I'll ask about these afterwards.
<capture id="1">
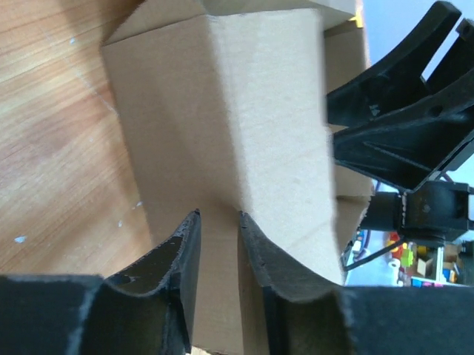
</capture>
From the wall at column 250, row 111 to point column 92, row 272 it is 10.7 cm.
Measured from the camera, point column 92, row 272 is 15.1 cm away.
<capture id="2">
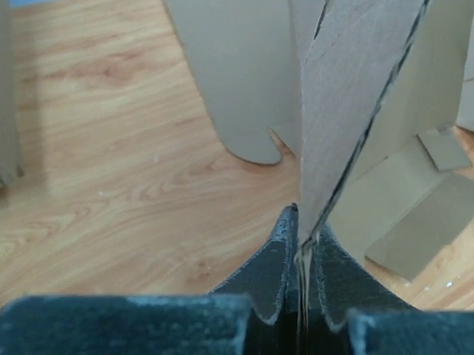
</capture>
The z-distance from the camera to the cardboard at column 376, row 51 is 9.8 cm.
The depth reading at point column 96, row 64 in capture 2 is 55.1 cm.
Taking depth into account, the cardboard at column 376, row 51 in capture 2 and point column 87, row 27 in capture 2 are 55.8 cm apart.
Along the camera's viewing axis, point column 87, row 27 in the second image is 58.3 cm out.
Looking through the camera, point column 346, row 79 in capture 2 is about 10.8 cm away.
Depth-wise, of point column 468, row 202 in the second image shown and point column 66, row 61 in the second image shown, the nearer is point column 468, row 202 in the second image shown.
